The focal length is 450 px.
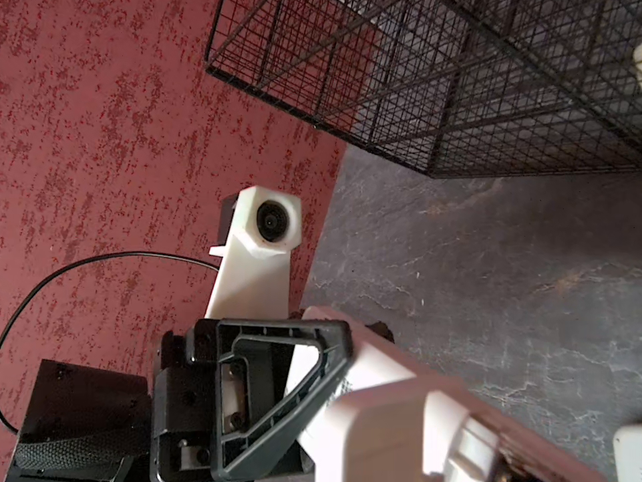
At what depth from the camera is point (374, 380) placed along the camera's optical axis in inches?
5.94

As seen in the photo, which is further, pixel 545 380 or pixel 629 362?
pixel 545 380

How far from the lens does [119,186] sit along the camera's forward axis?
59.9 centimetres

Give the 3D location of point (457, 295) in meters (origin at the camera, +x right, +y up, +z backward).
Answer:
(0.122, -0.046, -0.400)

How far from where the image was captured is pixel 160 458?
0.190 m

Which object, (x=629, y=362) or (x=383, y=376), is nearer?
(x=383, y=376)

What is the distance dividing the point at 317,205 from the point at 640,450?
550 mm

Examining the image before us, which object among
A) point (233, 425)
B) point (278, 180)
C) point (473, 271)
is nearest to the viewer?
point (233, 425)

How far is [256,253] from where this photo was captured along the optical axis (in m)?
0.245

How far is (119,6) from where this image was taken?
0.586m

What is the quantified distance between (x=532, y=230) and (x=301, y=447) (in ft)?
0.824

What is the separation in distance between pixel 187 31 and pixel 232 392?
0.557 m

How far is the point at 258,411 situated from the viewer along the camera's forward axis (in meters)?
0.194

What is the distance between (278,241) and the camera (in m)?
0.249

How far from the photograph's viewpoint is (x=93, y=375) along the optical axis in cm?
24.8

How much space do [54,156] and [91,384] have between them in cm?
41.6

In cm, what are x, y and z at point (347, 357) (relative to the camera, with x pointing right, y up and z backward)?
(1.0, -3.9, -15.8)

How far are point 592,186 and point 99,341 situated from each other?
1.925 feet

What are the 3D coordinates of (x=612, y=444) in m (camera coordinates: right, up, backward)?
(0.173, -0.113, -0.261)

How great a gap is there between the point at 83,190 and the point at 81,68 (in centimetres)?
14.0

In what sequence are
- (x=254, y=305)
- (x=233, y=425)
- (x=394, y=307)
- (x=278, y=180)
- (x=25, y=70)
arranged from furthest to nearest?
1. (x=278, y=180)
2. (x=25, y=70)
3. (x=394, y=307)
4. (x=254, y=305)
5. (x=233, y=425)

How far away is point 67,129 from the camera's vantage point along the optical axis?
0.568 m

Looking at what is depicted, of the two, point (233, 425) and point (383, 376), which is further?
point (233, 425)
